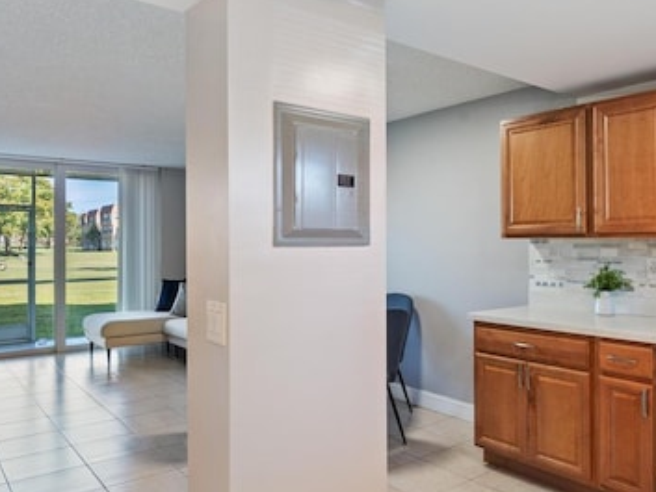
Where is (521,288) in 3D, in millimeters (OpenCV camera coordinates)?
(1312, 292, 3791)

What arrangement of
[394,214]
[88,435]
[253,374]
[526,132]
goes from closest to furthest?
[253,374] → [526,132] → [88,435] → [394,214]

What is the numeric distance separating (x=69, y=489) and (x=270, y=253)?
2.23 meters

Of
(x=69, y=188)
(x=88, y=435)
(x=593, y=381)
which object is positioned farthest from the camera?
(x=69, y=188)

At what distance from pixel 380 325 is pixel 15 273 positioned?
623cm

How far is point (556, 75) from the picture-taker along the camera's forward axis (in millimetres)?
3068

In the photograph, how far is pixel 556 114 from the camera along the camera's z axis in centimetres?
316

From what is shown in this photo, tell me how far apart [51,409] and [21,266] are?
2884 millimetres

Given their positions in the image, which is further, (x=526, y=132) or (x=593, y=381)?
(x=526, y=132)

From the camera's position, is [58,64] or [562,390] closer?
[562,390]

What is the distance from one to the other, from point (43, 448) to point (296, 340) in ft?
9.11

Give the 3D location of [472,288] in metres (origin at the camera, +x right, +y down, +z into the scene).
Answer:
(1.07, 0.32, 4.13)

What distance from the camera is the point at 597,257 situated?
334 cm

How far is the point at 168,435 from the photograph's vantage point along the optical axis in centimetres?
401

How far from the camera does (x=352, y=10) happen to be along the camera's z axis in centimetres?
199

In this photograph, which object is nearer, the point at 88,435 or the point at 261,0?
the point at 261,0

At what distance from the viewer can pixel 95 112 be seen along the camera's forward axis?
15.3 ft

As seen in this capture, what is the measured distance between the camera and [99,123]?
5064 millimetres

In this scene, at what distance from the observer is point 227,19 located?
171 cm

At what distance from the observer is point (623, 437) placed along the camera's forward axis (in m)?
2.56

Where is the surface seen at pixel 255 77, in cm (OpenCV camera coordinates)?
(-21, -50, 175)

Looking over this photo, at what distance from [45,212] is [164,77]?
4.17m

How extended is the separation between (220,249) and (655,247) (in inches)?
98.5
